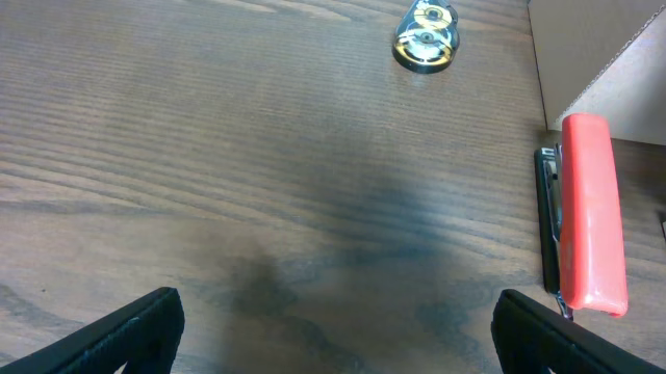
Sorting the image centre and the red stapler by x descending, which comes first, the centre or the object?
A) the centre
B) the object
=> B
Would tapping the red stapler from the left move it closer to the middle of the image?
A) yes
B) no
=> B
